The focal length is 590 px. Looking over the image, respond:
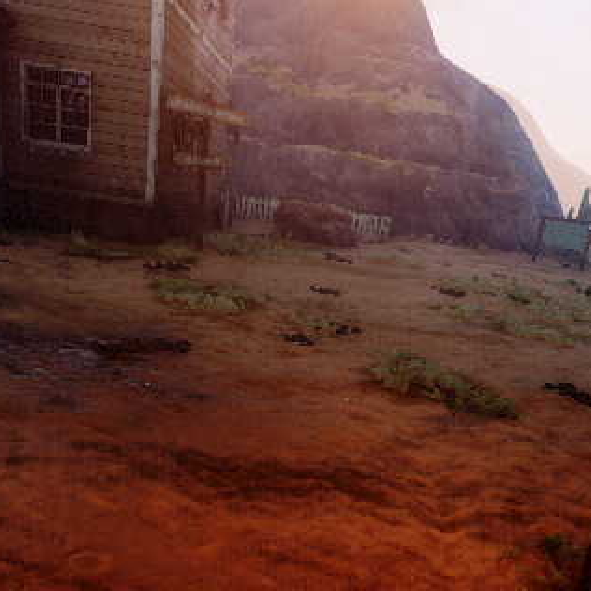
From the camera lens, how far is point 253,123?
1468 inches

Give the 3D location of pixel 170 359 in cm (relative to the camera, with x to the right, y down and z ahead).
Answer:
(-121, 67, 589)

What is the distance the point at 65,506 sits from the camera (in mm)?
3045

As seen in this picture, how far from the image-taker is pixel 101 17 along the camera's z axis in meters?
13.2

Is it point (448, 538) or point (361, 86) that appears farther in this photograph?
point (361, 86)

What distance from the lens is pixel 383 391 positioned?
5.72 metres

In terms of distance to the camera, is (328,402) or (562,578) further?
(328,402)

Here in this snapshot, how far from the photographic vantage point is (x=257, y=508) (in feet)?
10.7

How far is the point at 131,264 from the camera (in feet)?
37.0

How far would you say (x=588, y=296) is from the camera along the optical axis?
602 inches

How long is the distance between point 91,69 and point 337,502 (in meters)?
12.2

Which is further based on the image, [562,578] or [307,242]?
[307,242]

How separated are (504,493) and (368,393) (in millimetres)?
2036

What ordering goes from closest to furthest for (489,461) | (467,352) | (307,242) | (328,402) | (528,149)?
(489,461), (328,402), (467,352), (307,242), (528,149)

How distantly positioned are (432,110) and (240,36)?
64.4 feet

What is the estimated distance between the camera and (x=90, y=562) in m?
2.60

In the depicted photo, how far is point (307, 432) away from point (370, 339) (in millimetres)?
3688

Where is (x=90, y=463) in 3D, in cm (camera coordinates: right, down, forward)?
(-122, 103, 354)

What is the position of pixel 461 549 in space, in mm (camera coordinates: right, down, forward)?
(907, 1381, 2993)

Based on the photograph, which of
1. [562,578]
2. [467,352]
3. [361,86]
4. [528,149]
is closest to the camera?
[562,578]

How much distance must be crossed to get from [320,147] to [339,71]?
13473 mm

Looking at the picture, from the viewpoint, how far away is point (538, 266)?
26.0 metres

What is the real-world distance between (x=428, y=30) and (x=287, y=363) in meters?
55.4
